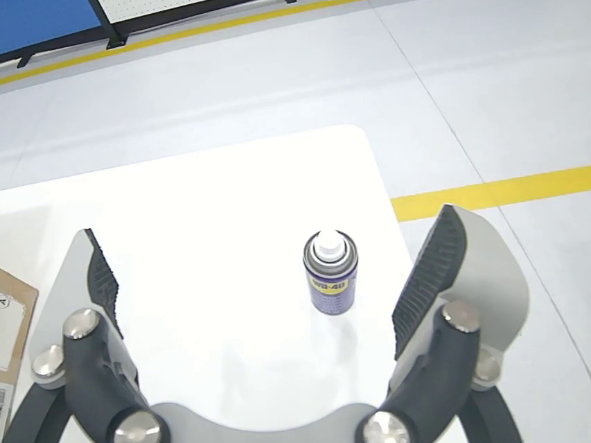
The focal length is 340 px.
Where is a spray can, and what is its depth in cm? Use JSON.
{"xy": [330, 273], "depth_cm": 26.4}
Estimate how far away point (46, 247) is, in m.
0.43
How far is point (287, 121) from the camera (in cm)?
146.3
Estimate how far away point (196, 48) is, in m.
1.95
